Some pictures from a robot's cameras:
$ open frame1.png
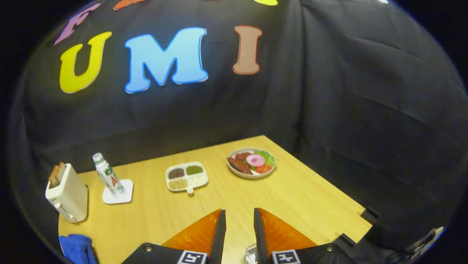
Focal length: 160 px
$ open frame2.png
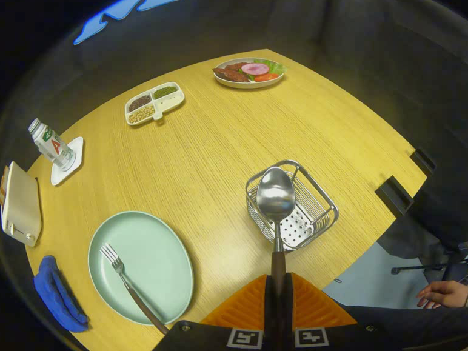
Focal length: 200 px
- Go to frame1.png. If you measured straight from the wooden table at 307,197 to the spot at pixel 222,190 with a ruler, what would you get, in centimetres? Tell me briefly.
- About 30 cm, straight-line.
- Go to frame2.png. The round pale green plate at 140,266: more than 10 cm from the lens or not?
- Yes
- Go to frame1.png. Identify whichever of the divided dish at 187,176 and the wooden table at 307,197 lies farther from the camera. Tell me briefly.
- The divided dish is further.
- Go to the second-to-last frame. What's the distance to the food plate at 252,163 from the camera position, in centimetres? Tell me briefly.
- I'd say 65 cm.
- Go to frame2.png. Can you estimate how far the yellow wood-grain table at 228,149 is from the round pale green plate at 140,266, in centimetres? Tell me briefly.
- They're about 28 cm apart.
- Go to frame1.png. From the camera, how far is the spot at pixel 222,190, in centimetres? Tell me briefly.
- Roughly 51 cm from the viewpoint.
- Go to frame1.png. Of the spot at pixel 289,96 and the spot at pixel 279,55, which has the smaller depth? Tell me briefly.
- The spot at pixel 279,55.
